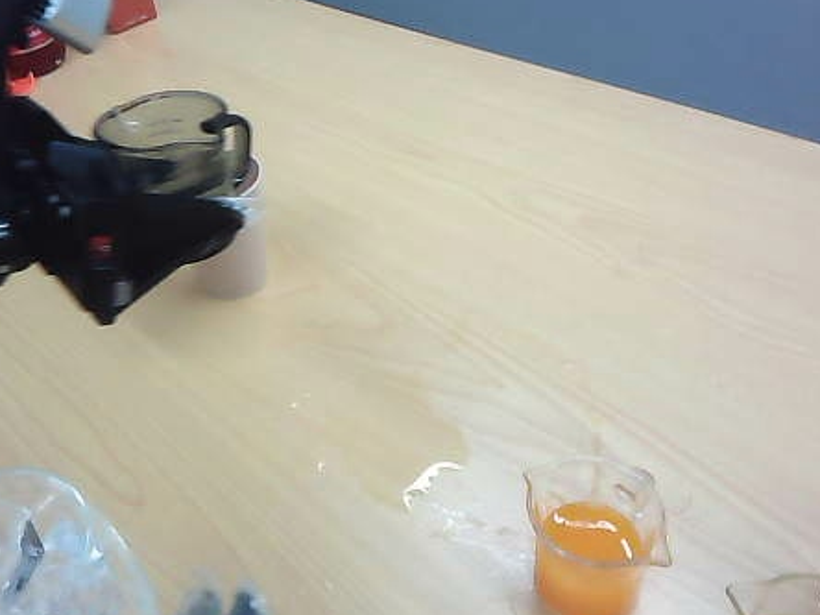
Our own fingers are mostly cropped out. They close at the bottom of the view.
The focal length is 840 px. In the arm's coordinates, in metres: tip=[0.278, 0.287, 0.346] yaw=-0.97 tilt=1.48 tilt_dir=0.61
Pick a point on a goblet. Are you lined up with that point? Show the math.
Goblet: at (21, 606)
Spot straight below the gripper: below the image
Gap right in the image ≈ -0.101 m
Gap up in the image ≈ 0.096 m
Image right, in the arm's axes = (cos(yaw), sin(yaw)) = (cos(-0.97), sin(-0.97)) = (0.565, -0.825)
Image up, in the arm's axes = (-sin(yaw), cos(yaw)) = (0.825, 0.565)
Move = gap right * image right + gap up * image up = -0.101 * (0.565, -0.825) + 0.096 * (0.825, 0.565) = (0.022, 0.138) m
Goal = tip + move = (0.278, 0.287) + (0.022, 0.138) = (0.300, 0.425) m
Distance to move = sqrt(0.022^2 + 0.138^2) = 0.140 m
Lined up (within 0.02 m)? 0.140 >= 0.02, so no
